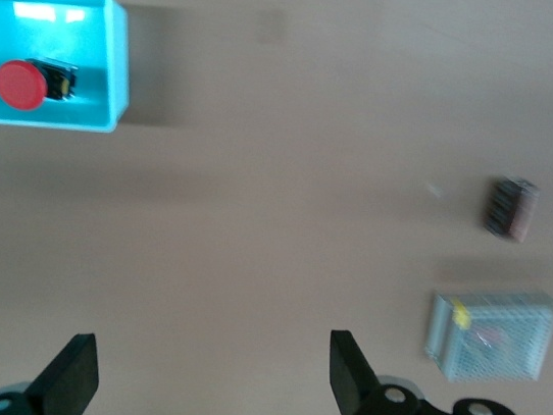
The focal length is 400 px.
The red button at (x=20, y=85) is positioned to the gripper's left.
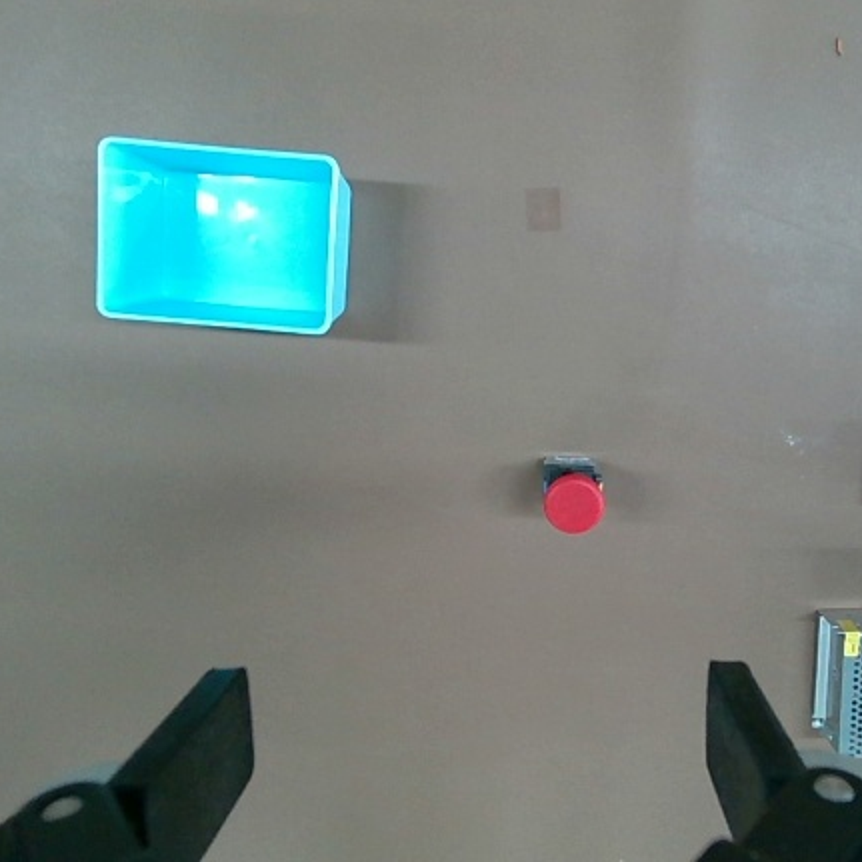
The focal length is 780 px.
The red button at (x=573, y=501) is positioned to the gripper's right.
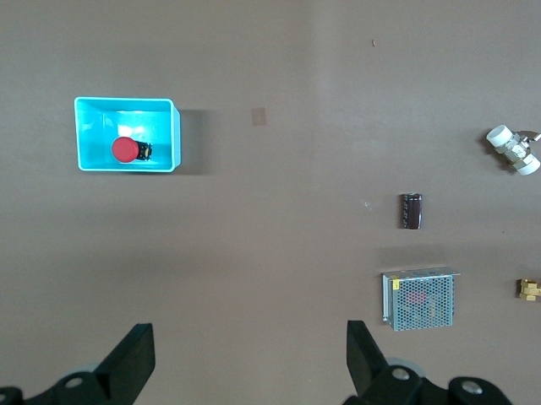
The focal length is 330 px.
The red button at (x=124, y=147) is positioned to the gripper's left.
